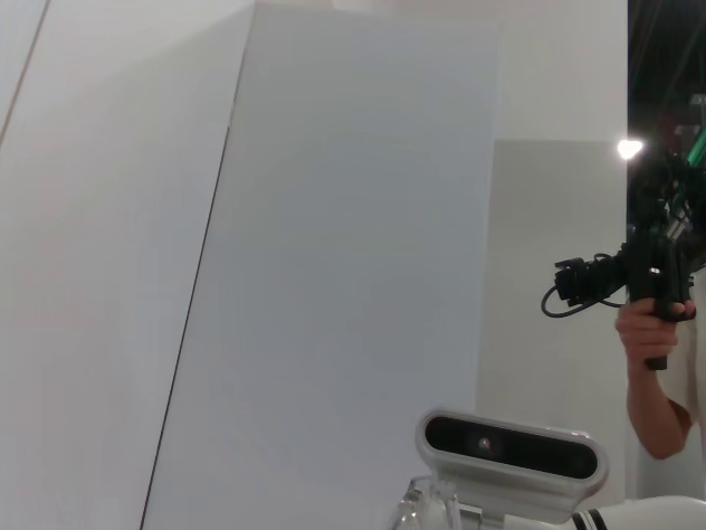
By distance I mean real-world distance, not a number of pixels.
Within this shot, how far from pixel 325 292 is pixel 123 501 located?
36.7 cm

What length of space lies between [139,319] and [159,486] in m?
0.219

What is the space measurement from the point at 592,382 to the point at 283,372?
126.7 centimetres

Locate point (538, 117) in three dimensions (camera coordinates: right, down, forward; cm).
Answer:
(62.7, -49.7, 232.3)

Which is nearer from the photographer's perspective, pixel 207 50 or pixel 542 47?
pixel 207 50

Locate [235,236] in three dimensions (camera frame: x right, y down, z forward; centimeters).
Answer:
(-17.4, -4.2, 100.2)

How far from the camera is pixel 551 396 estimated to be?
1.907 meters

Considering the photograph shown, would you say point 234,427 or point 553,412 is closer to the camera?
point 234,427

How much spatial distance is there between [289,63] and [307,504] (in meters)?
0.685

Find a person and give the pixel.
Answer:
[659, 355]

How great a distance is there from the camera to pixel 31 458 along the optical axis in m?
0.645

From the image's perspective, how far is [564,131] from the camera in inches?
90.10

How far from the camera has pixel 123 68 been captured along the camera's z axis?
787 millimetres

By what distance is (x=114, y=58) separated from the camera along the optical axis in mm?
770

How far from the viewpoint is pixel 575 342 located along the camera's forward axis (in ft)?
6.461

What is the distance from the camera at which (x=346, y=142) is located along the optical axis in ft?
3.441

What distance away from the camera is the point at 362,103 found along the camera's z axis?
1.074 meters
